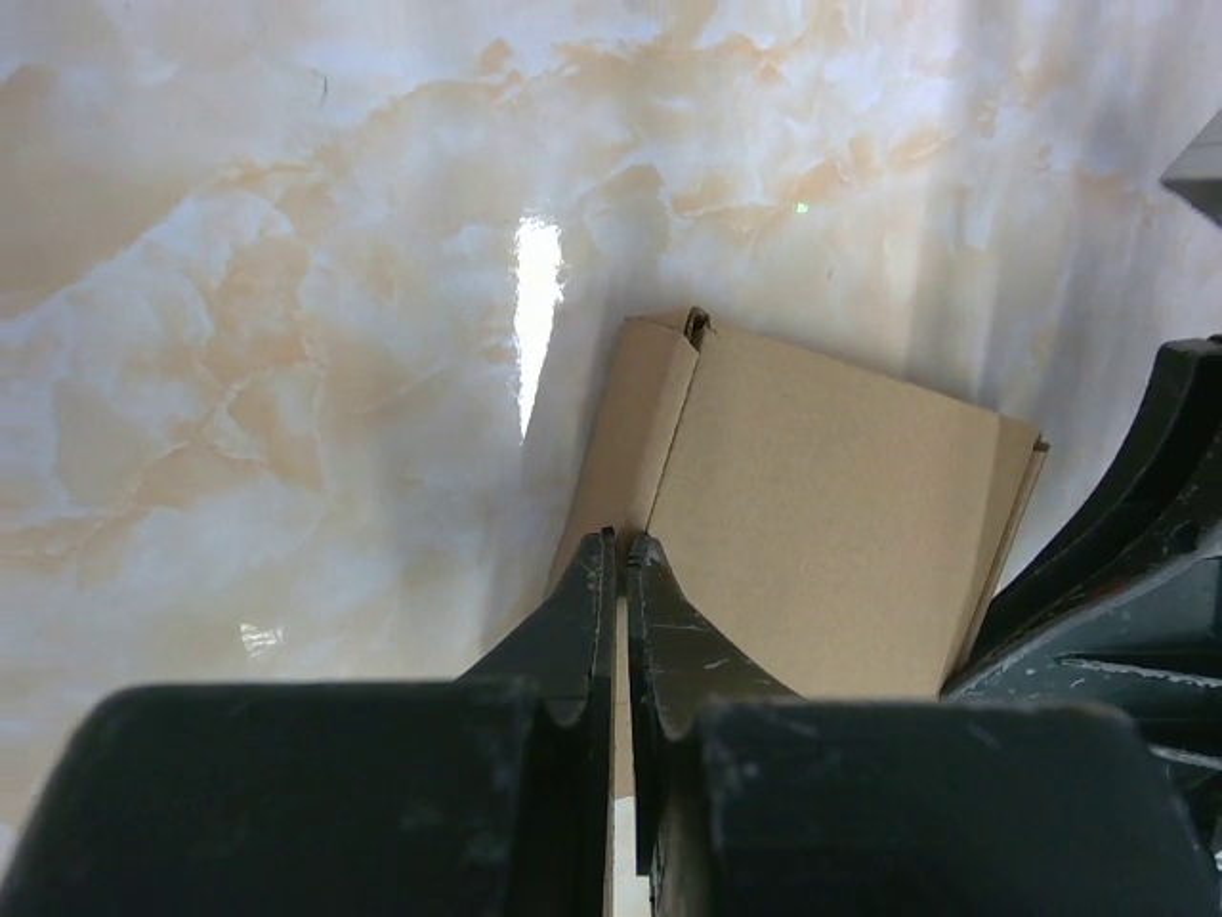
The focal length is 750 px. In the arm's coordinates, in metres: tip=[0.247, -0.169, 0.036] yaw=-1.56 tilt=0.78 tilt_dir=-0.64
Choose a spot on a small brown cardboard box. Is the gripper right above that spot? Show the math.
Small brown cardboard box: pixel (833, 505)
Spot straight below the gripper: (576, 523)
Error right in the picture ≈ 0.055 m
Error up in the picture ≈ 0.001 m
Picture right, in the arm's axes = (cos(yaw), sin(yaw)) = (cos(-1.56), sin(-1.56)) = (0.011, -1.000)
Picture up, in the arm's axes = (-sin(yaw), cos(yaw)) = (1.000, 0.011)
Move = error right × picture right + error up × picture up = 0.055 × (0.011, -1.000) + 0.001 × (1.000, 0.011) = (0.002, -0.055) m
New position = tip + move = (0.247, -0.169) + (0.002, -0.055) = (0.249, -0.224) m
Distance to move = √(0.002² + (-0.055)²) = 0.055 m
Lined up (within 0.02 m)? 0.055 ≥ 0.02, so no
